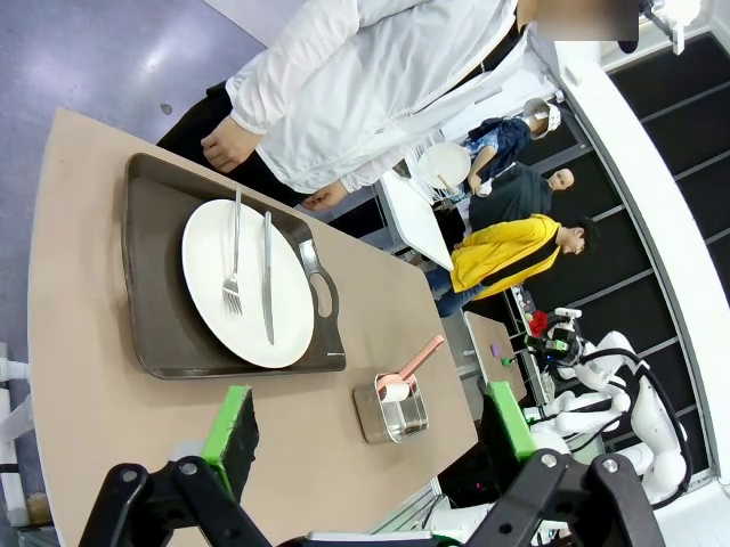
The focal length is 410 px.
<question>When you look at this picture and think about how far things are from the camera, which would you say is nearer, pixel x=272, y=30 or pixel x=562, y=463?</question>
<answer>Pixel x=562, y=463.</answer>
